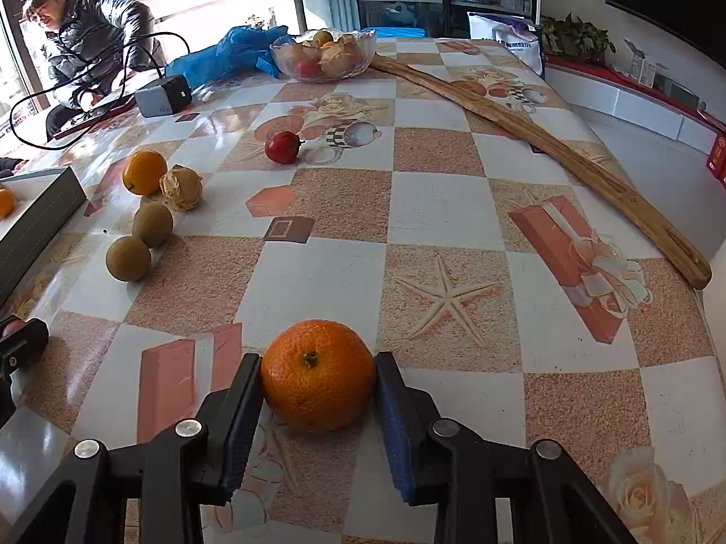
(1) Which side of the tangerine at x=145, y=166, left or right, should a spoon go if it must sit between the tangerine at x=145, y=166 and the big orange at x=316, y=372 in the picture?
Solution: right
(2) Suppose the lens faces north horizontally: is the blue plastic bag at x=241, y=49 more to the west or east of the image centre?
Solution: west
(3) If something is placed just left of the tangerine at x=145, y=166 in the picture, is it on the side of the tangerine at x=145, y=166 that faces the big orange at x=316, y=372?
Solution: no
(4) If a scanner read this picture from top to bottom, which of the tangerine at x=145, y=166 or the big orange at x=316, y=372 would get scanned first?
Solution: the tangerine
